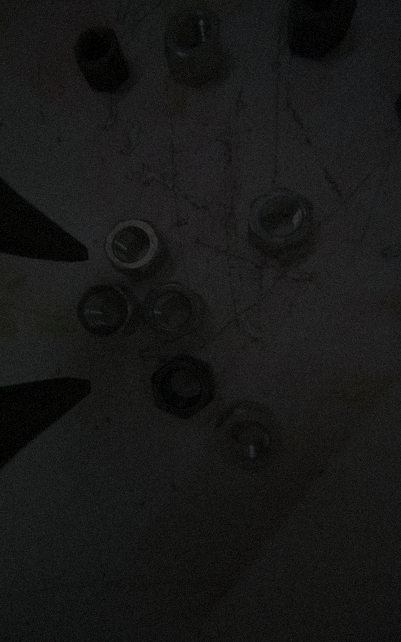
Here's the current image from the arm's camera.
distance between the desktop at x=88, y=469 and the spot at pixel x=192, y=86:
19 cm.
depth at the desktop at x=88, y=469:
11 cm.
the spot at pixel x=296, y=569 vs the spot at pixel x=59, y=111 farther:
The spot at pixel x=59, y=111.
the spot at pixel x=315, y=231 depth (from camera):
10 cm.
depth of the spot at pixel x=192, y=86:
11 cm.
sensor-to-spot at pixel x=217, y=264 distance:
11 cm.
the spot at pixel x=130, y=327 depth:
10 cm.
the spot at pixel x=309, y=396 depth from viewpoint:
10 cm.
